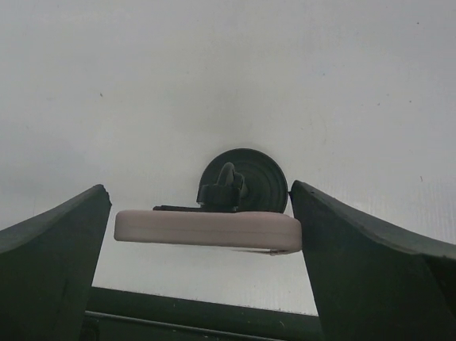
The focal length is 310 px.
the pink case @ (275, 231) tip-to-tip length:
7 centimeters.
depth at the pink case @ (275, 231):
11 centimeters.
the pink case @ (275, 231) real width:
1 centimeter.
